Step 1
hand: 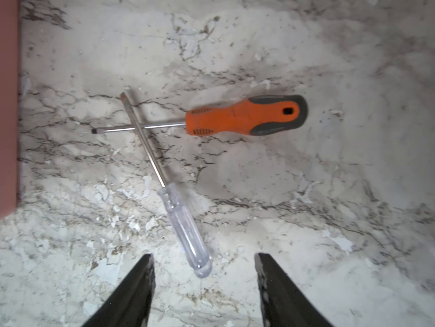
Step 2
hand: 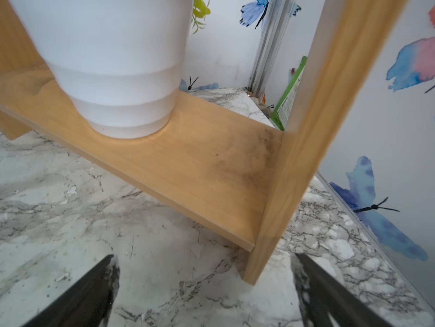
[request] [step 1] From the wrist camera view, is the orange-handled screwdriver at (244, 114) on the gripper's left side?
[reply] No.
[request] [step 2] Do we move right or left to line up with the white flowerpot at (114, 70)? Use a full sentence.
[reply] Aligning the TCP with the white flowerpot at (114, 70) requires a shift to the left.
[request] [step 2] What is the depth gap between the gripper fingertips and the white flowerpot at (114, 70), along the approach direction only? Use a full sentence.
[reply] Only counting the approach direction, the white flowerpot at (114, 70) is forward of the fingertip plane by 72mm.
